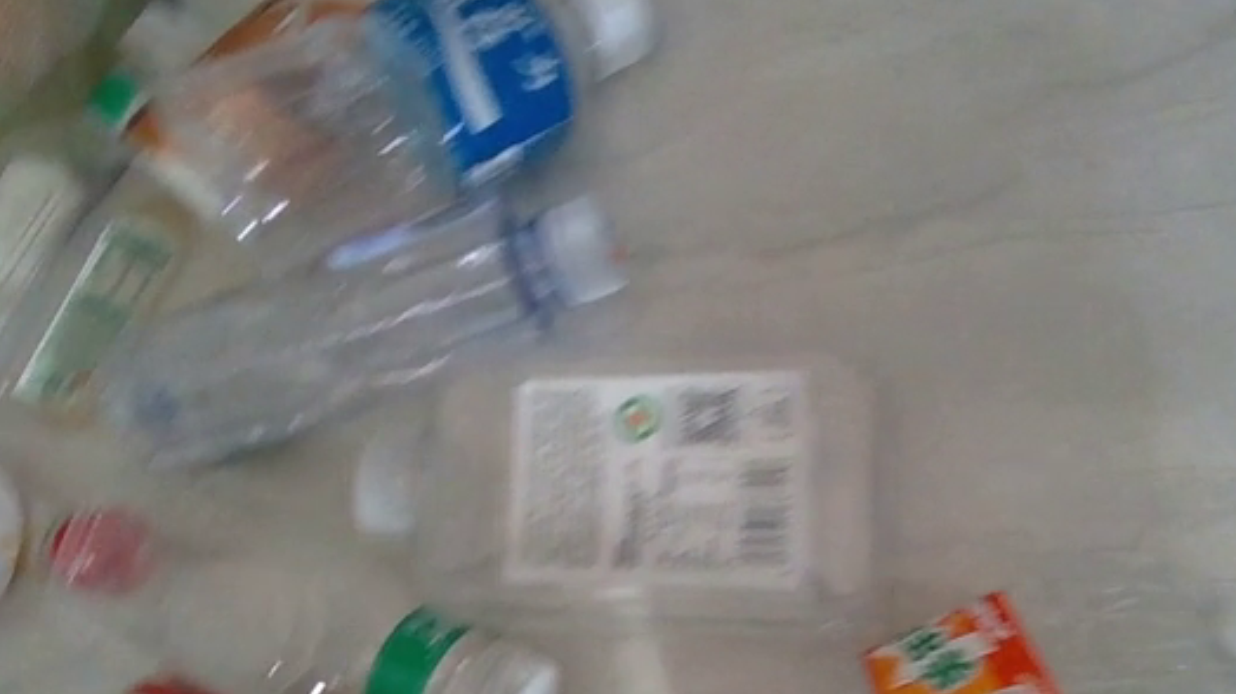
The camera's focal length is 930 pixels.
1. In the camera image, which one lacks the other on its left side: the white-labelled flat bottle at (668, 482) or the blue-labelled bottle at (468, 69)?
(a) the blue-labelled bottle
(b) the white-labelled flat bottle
a
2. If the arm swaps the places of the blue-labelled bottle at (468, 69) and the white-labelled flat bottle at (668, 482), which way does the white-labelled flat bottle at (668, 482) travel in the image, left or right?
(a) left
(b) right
a
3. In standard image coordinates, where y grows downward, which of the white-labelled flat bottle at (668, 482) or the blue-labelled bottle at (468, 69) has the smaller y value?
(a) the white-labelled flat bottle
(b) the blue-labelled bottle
b
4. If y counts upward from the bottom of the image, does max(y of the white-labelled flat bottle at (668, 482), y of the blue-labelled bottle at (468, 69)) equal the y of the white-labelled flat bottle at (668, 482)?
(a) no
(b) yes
a
